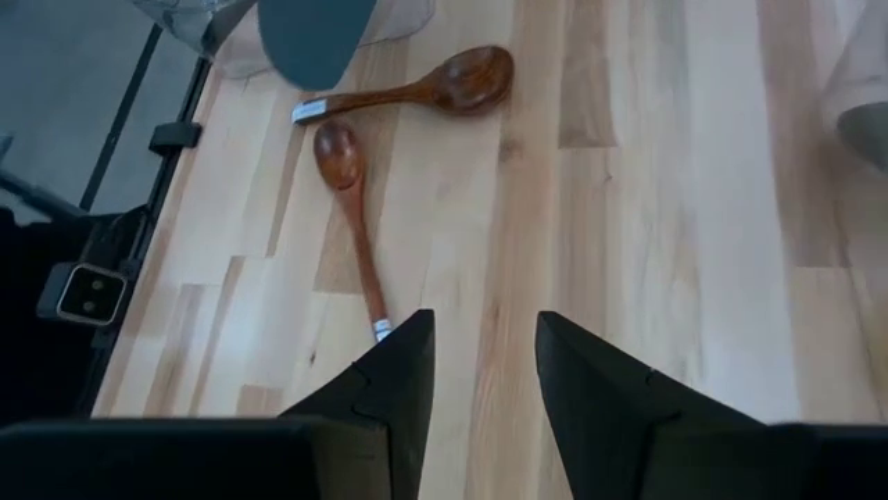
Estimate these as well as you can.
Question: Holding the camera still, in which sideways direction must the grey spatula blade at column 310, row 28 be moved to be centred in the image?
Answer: Right

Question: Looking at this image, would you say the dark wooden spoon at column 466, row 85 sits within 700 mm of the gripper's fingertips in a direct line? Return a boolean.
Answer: True

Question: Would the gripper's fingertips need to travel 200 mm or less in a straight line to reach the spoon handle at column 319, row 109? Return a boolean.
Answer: False

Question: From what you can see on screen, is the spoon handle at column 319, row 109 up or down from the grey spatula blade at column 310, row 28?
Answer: Down

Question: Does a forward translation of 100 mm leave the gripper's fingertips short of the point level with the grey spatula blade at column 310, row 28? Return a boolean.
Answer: True

